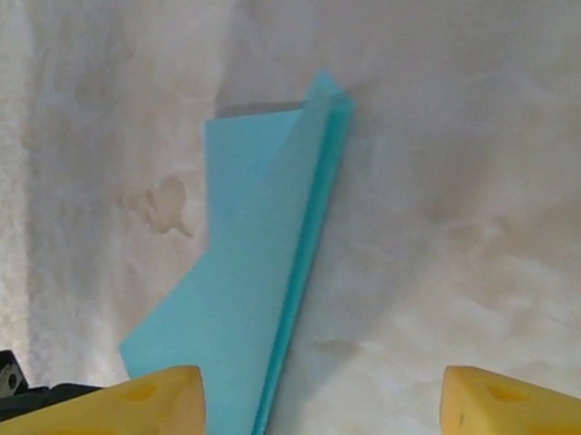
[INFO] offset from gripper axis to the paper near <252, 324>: 2.3 cm to the left, 4.8 cm down.
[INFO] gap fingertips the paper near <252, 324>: 9.3 cm.
